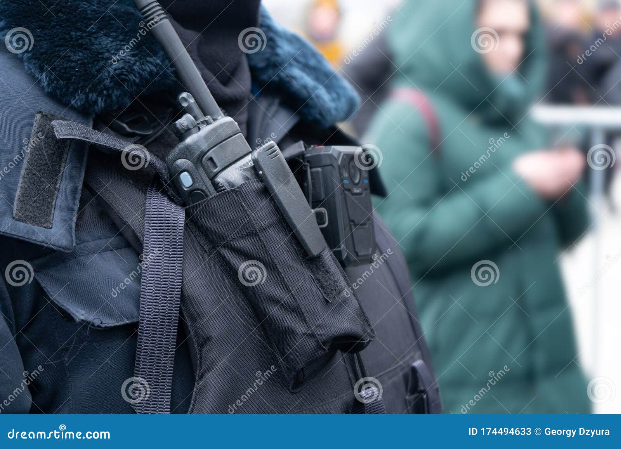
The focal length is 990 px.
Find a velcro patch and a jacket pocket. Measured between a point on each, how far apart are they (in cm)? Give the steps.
Velcro patch: at (40, 174), depth ≈ 66.1 cm
Jacket pocket: at (94, 282), depth ≈ 66.2 cm
Offset across the image ≈ 8.0 cm
Depth offset = 66.2 - 66.1 = 0.1 cm
Total distance = √(offset across the image² + depth offset²) = √(8.0² + 0.1²) = 8.0 cm
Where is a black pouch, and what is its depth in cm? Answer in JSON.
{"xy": [282, 281], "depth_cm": 69.7}
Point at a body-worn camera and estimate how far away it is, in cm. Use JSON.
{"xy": [341, 200], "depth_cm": 76.4}
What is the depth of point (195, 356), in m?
0.677
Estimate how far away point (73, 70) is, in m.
0.674
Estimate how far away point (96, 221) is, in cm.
68.0
